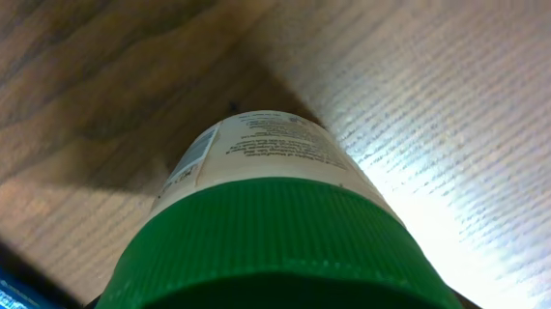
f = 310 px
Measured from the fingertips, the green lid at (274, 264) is 0.052 m away.
